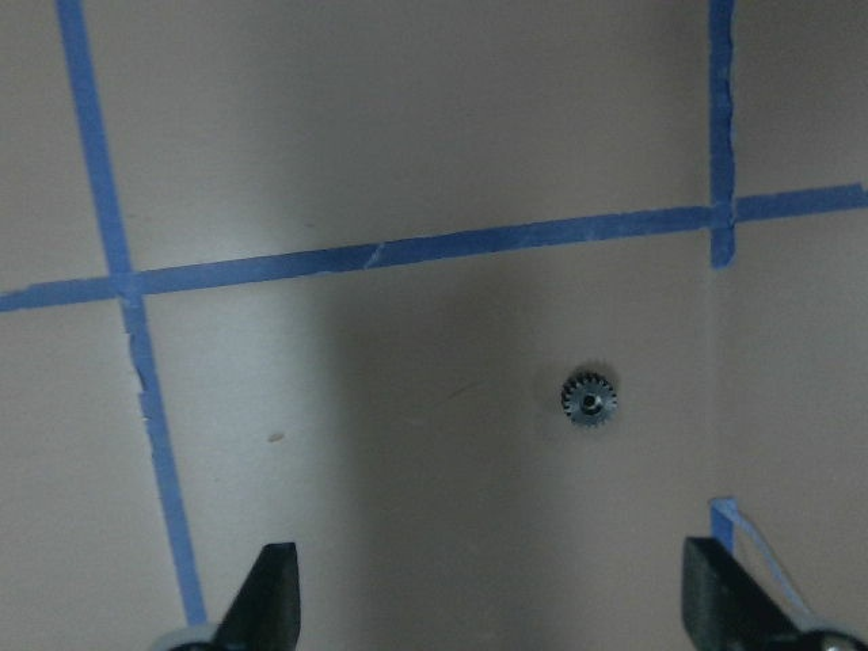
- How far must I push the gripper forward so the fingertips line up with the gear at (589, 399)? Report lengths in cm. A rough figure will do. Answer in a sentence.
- Along where the gripper points, the separation between its tips and the gear at (589, 399) is 11cm.
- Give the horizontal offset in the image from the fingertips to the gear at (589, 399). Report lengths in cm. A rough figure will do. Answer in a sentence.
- Measured sideways from the fingers, the position of the gear at (589, 399) is 5cm to the right.
